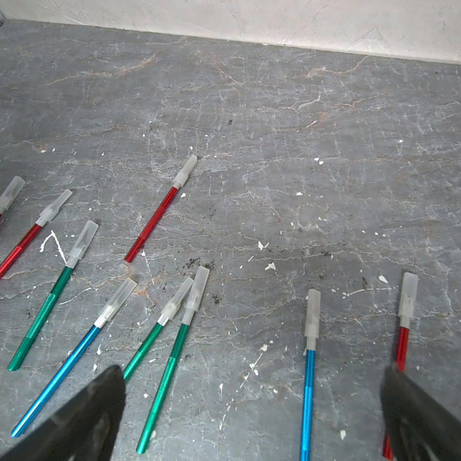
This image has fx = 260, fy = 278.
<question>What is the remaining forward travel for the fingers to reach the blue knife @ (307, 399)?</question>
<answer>7.0 centimetres</answer>
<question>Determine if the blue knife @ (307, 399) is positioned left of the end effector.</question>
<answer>no</answer>
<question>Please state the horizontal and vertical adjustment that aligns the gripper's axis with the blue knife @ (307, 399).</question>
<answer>right by 4.1 centimetres and down by 12.2 centimetres</answer>
